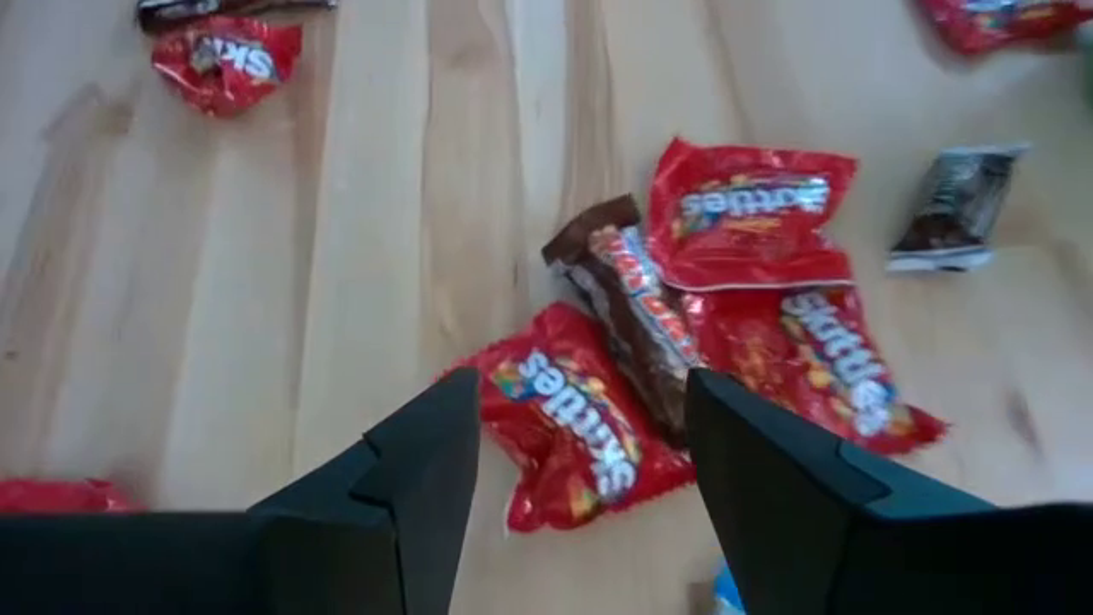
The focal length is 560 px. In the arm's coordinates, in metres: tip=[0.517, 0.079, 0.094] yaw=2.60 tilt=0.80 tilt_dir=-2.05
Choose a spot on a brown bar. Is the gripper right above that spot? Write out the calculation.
Brown bar: at (636, 316)
Spot straight below the gripper: (592, 460)
Gap right in the image ≈ 0.017 m
Gap up in the image ≈ 0.046 m
Image right, in the arm's axes = (cos(yaw), sin(yaw)) = (cos(2.60), sin(2.60)) = (-0.857, 0.516)
Image up, in the arm's axes = (-sin(yaw), cos(yaw)) = (-0.516, -0.857)
Move = gap right × image right + gap up × image up = 0.017 × (-0.857, 0.516) + 0.046 × (-0.516, -0.857) = (-0.038, -0.031) m
New position = tip + move = (0.517, 0.079) + (-0.038, -0.031) = (0.479, 0.048) m
Distance to move = √((-0.038)² + (-0.031)²) = 0.049 m
Lined up (within 0.02 m)? 0.049 ≥ 0.02, so no
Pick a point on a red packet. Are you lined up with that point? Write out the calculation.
Red packet: at (572, 434)
Spot straight below the gripper: (592, 460)
Gap right in the image ≈ -0.005 m
Gap up in the image ≈ 0.007 m
Image right, in the arm's axes = (cos(yaw), sin(yaw)) = (cos(2.60), sin(2.60)) = (-0.857, 0.516)
Image up, in the arm's axes = (-sin(yaw), cos(yaw)) = (-0.516, -0.857)
Move = gap right × image right + gap up × image up = -0.005 × (-0.857, 0.516) + 0.007 × (-0.516, -0.857) = (0.001, -0.009) m
New position = tip + move = (0.517, 0.079) + (0.001, -0.009) = (0.518, 0.070) m
Distance to move = √(0.001² + (-0.009)²) = 0.009 m
Lined up (within 0.02 m)? 0.009 < 0.02, so yes
